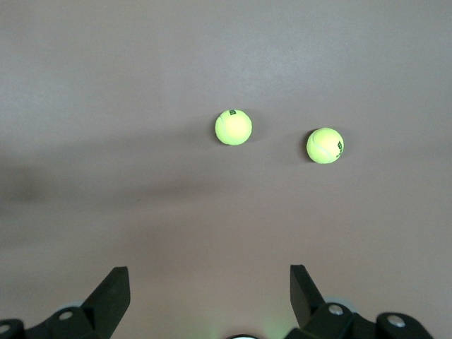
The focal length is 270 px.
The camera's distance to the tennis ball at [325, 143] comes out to 0.50 m.
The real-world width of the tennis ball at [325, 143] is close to 0.07 m.
